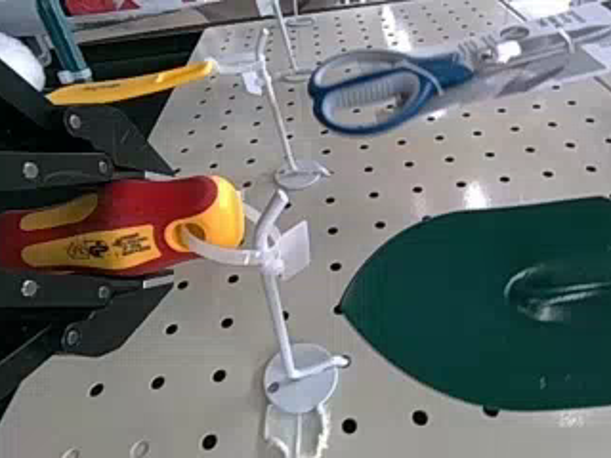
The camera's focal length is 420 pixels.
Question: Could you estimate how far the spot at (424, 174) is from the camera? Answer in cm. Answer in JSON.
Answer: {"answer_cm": 28.0}

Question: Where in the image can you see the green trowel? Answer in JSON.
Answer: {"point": [541, 306]}

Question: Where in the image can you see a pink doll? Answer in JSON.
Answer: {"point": null}

